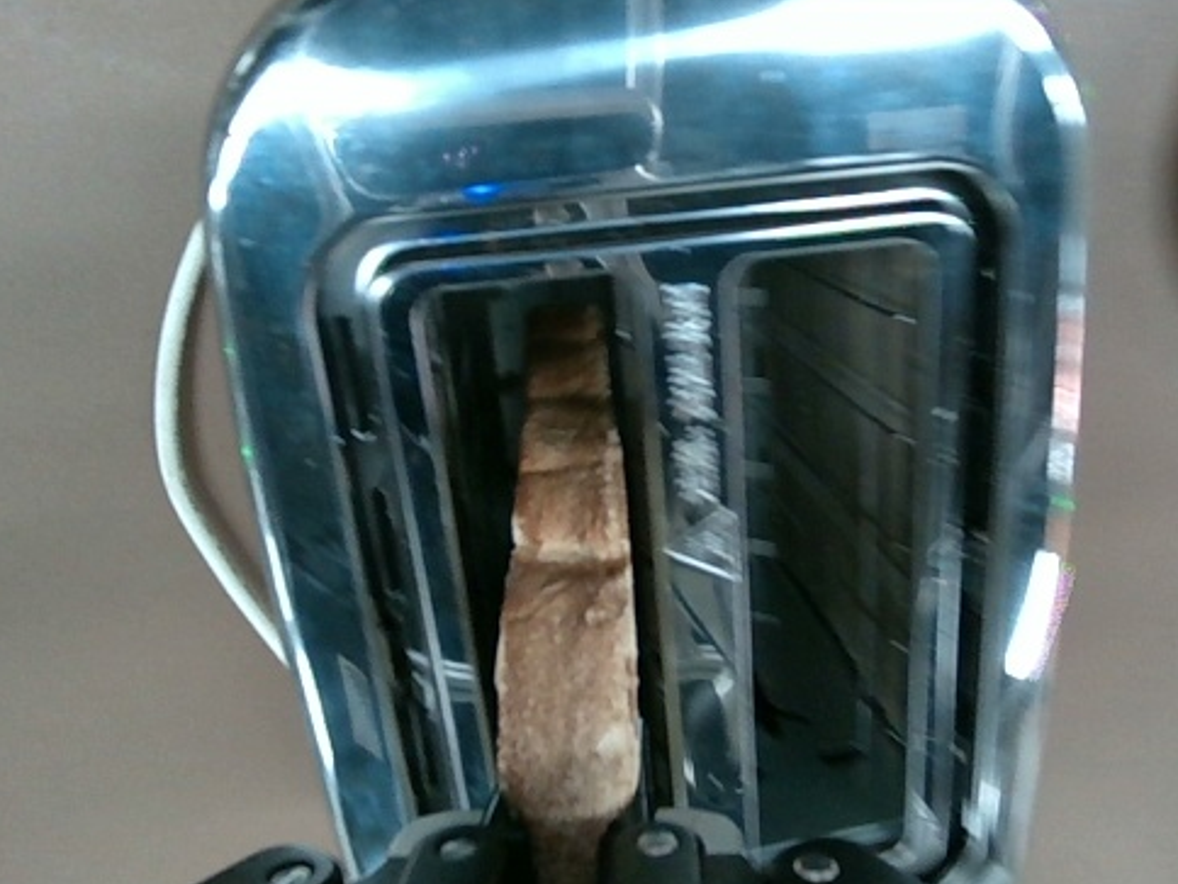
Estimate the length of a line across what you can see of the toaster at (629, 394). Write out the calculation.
Real size ~ 15.4 cm
Edge pixels: (232, 377), (1076, 414)
Size in pixels = sqrt((1076 - 232)**2 + (414 - 377)**2) = 845 px
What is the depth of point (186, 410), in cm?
33.3
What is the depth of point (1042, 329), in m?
0.173
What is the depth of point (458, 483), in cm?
16.7
